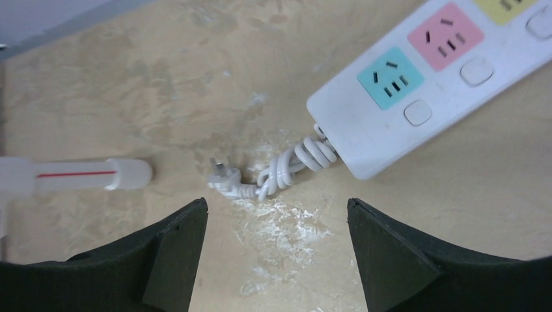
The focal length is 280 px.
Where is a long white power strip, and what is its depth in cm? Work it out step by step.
Position in the image: (390, 123)
Edge pixels: (406, 19), (468, 113)
Size in the image = sqrt((468 - 406)^2 + (113 - 19)^2) = 113 px
Physical size ≈ 7.7 cm
Distance = focal length * physical size / size in the image = 280 * 7.7 / 113 = 19.1 cm
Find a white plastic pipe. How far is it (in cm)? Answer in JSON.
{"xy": [97, 174], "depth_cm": 27.1}
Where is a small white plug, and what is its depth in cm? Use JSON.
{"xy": [223, 176], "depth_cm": 26.9}
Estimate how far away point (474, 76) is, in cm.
17.8
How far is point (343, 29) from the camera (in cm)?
24.5
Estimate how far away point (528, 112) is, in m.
0.190
